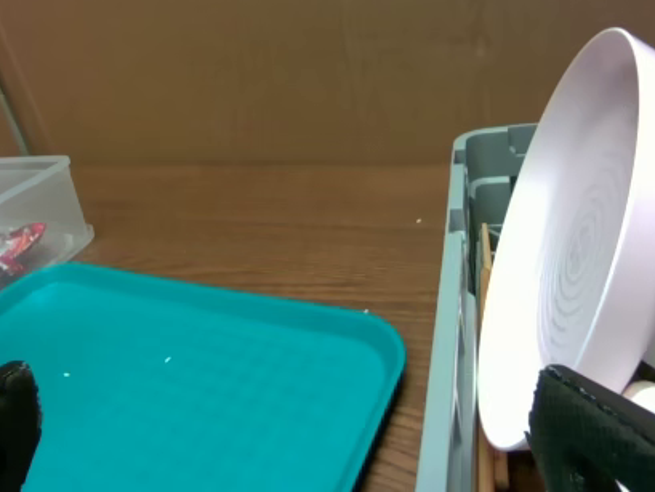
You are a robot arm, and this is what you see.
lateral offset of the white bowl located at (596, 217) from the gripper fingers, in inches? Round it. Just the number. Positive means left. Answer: -6
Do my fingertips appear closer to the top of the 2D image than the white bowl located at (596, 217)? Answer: no
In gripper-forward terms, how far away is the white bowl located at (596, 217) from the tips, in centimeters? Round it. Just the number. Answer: 15
